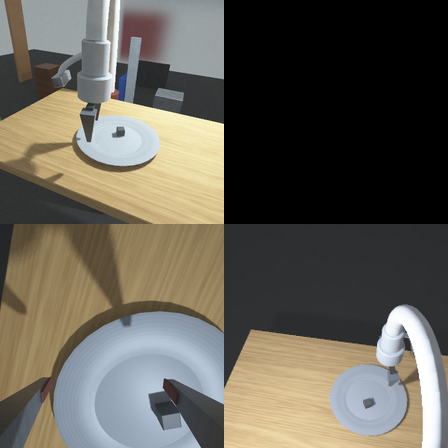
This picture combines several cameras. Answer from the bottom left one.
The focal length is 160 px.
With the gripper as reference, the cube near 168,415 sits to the right.
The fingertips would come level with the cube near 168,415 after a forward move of 4.0 centimetres.
